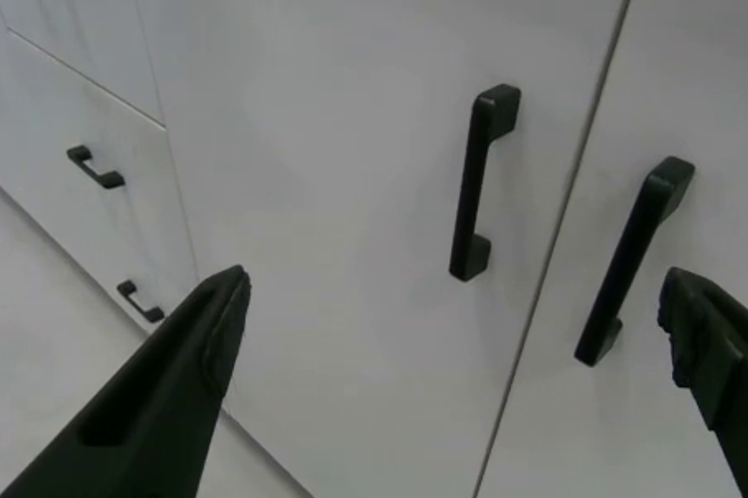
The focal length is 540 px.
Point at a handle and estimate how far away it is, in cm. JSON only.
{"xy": [666, 182], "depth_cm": 18.9}
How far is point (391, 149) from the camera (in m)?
0.304
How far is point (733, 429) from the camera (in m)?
0.093
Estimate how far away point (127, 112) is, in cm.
53.4
